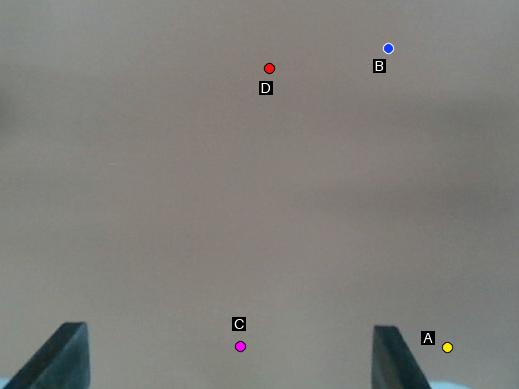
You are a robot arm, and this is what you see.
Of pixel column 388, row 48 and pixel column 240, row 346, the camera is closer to pixel column 388, row 48.
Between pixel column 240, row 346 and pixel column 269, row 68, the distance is 35.4 cm.
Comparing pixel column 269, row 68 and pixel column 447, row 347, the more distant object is pixel column 447, row 347.
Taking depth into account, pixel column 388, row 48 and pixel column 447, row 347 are 38.8 cm apart.
